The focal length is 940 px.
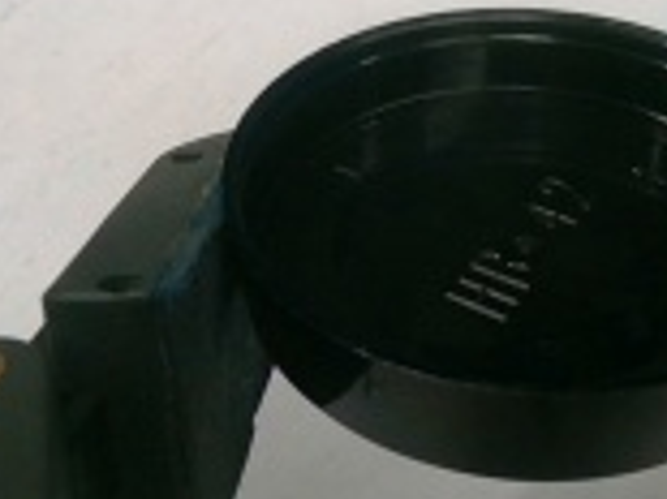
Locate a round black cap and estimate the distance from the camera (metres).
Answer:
(531, 243), 0.090 metres

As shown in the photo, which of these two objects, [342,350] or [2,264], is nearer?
[342,350]

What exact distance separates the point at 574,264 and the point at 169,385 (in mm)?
39

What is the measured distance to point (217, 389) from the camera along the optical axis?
83 mm

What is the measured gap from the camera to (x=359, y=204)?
0.095 m

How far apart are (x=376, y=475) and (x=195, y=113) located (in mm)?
85

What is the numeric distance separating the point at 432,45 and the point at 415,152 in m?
0.011

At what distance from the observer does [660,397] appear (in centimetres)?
6.7

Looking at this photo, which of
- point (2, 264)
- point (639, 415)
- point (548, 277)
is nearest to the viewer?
point (639, 415)

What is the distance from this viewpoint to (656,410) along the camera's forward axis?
6.8 cm

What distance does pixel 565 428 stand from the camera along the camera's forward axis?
2.68 inches

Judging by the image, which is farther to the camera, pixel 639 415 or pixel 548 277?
pixel 548 277

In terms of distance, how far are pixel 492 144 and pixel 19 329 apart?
109 mm

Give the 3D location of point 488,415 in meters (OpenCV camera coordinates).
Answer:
(0.012, 0.012, 0.069)

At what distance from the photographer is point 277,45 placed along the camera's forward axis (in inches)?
7.83

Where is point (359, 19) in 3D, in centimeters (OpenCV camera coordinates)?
(0.6, -4.8, 19.9)

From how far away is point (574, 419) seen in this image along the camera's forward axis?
0.067 metres

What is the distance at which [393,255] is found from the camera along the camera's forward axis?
9.2cm
